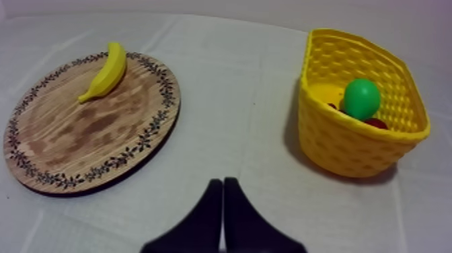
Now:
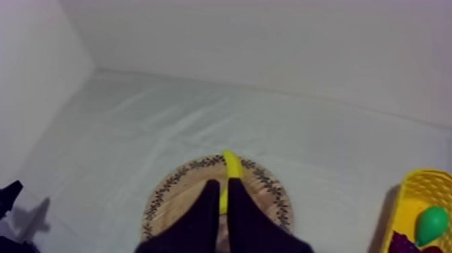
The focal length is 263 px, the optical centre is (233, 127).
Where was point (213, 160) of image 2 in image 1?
[97, 56]
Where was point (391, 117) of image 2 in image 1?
[294, 31]
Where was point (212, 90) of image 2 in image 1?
[109, 16]
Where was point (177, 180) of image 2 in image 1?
[56, 77]
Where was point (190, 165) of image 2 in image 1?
[72, 62]
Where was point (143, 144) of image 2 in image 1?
[32, 58]
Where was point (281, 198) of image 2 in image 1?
[166, 77]
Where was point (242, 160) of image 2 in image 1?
[127, 53]
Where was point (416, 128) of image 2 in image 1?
hidden
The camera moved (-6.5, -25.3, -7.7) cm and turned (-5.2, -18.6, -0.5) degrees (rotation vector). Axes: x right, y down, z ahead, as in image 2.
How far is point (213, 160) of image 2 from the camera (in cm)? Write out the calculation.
In image 1: (97, 56)
Lens distortion: too large to triangulate
Depth by eye ≈ 56.9 cm
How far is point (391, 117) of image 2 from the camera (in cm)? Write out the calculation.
In image 1: (294, 31)
Lens distortion: too large to triangulate
Depth by eye ≈ 56.4 cm
